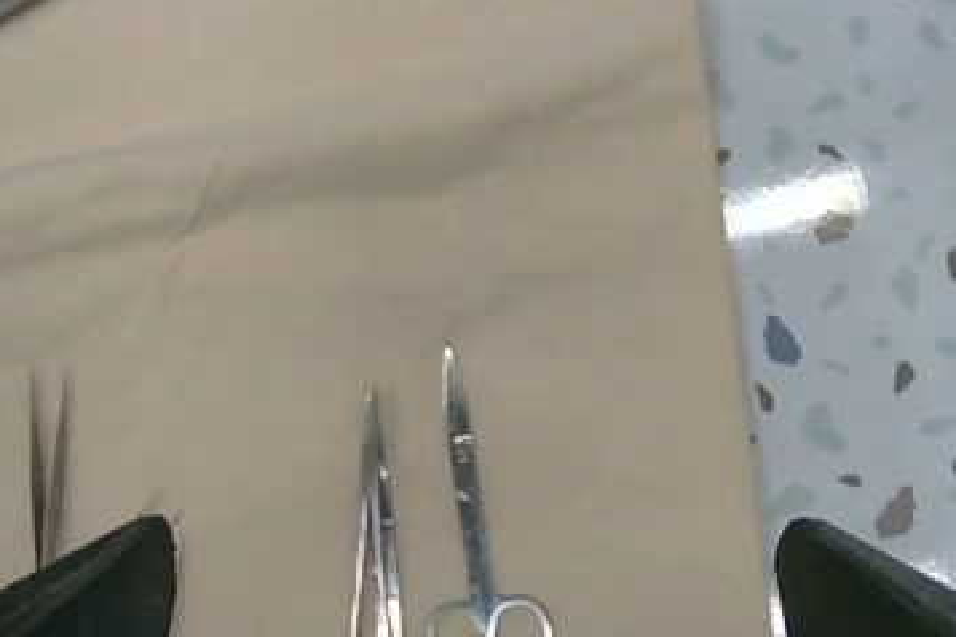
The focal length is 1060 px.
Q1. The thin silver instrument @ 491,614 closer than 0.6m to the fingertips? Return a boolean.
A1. True

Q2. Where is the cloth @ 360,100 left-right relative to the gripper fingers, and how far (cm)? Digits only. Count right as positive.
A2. -5.1

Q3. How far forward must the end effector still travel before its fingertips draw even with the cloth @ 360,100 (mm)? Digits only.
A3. 304

